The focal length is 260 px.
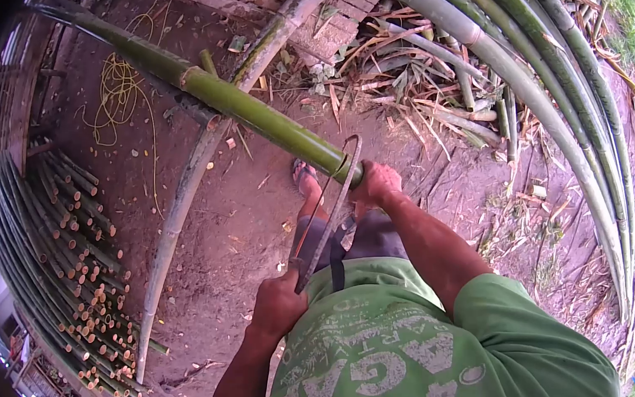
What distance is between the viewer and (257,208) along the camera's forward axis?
1.251 meters

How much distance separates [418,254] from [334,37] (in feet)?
1.531

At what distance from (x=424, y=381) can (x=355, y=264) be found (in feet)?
1.100

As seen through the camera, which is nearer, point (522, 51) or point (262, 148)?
point (522, 51)

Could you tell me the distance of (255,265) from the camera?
4.255 ft

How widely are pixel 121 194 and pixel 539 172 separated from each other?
2.497 m

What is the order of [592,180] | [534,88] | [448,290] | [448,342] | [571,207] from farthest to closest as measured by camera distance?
[571,207] → [592,180] → [534,88] → [448,290] → [448,342]

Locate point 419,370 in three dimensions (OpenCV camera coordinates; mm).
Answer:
(80, 141, 163)

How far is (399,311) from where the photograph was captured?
0.843ft

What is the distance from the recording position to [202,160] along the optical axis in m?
0.568

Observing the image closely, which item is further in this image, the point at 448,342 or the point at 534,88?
the point at 534,88

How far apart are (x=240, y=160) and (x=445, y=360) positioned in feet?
3.849

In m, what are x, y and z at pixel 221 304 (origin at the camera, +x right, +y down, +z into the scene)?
(-0.589, 0.611, 1.355)

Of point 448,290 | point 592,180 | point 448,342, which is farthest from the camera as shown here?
point 592,180

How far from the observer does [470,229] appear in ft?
3.918

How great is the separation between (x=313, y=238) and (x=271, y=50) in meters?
0.720

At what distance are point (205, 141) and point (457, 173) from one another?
1.100 metres

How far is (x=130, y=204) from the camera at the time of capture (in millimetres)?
1283

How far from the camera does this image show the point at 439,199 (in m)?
1.156

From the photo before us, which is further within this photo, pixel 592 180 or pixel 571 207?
pixel 571 207

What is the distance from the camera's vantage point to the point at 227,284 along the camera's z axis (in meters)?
1.314

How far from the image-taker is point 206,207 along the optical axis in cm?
124.7

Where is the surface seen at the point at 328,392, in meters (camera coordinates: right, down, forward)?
(0.004, 0.163, 0.172)
